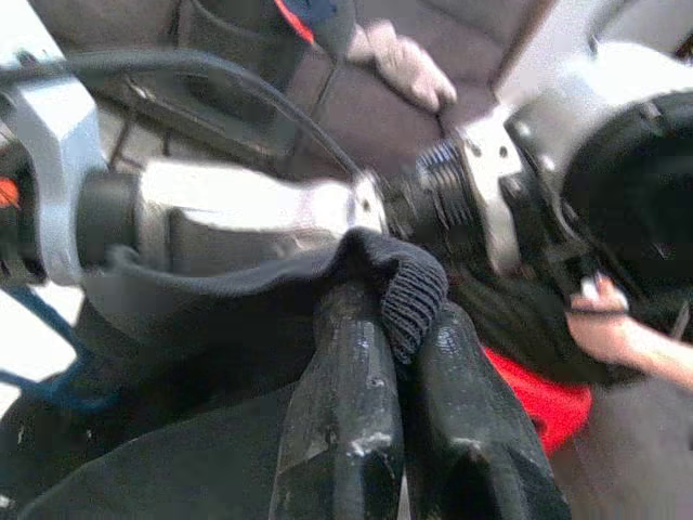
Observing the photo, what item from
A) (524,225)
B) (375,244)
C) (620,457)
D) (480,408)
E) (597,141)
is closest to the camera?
(480,408)

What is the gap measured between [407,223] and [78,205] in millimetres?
133

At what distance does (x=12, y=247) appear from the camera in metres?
0.17

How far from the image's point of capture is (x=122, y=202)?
0.17 metres

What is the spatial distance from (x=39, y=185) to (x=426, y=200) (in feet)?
0.49

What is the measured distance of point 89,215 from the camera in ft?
0.56

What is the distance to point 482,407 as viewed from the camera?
0.198 feet

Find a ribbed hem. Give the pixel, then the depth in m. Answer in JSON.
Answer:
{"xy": [412, 298], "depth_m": 0.073}

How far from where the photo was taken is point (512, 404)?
6.3cm

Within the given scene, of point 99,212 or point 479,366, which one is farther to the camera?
point 99,212

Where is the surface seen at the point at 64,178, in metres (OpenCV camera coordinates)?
(-0.103, -0.029, 0.158)

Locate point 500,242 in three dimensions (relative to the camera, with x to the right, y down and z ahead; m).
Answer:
(0.066, -0.007, 0.191)

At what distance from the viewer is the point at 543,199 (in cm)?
17.8

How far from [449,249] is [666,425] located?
1007mm

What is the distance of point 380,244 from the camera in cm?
8.5

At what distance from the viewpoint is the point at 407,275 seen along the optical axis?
0.07m

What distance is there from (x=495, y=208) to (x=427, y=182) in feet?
0.10

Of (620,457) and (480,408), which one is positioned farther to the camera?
(620,457)
